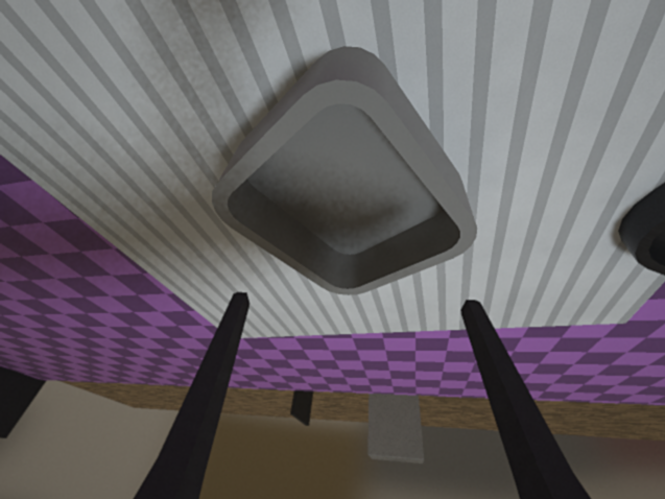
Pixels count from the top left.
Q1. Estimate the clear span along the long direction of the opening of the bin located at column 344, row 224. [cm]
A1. 11 centimetres

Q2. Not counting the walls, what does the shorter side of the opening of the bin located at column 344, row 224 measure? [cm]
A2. 10 centimetres

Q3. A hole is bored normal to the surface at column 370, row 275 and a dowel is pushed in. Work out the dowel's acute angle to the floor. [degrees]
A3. 0 deg

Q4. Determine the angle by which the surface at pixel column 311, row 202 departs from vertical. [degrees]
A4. 90 deg

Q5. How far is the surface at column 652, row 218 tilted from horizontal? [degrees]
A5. 89 deg

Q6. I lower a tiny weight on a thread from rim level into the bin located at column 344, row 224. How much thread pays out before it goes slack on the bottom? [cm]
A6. 3 centimetres

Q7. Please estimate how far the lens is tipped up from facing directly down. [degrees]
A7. 50 deg

